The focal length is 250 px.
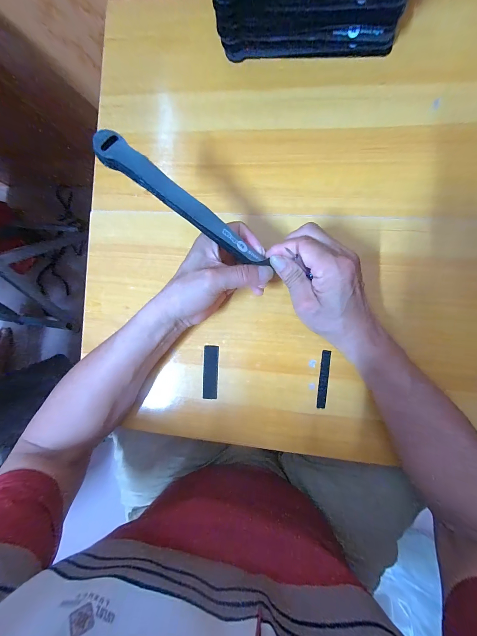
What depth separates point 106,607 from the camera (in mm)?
184

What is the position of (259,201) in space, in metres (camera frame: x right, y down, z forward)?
(0.027, -0.151, 0.324)

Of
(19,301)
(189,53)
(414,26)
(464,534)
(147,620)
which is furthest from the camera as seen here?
(19,301)

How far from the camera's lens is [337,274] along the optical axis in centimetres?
21.2

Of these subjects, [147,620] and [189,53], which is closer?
[147,620]

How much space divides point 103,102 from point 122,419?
439 mm

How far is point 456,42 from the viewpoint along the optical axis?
0.978 ft

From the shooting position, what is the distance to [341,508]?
362 millimetres

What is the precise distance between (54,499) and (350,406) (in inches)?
13.24

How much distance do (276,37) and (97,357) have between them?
43.9cm

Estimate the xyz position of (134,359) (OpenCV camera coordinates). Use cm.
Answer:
(-11.9, 4.7, 28.5)

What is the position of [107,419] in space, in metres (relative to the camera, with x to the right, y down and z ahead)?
(-0.159, 0.124, 0.303)

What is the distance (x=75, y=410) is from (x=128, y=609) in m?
0.18

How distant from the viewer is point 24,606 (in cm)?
17.2

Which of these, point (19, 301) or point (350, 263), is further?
point (19, 301)

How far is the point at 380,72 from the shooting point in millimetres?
307

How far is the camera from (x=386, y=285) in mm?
305

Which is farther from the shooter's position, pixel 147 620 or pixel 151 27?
pixel 151 27

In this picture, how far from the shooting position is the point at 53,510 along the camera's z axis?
24.7 cm

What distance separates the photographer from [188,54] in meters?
0.35

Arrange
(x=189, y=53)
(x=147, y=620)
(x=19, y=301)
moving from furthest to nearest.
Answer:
1. (x=19, y=301)
2. (x=189, y=53)
3. (x=147, y=620)

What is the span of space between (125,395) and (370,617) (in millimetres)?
305

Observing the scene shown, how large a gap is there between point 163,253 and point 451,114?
0.39 m
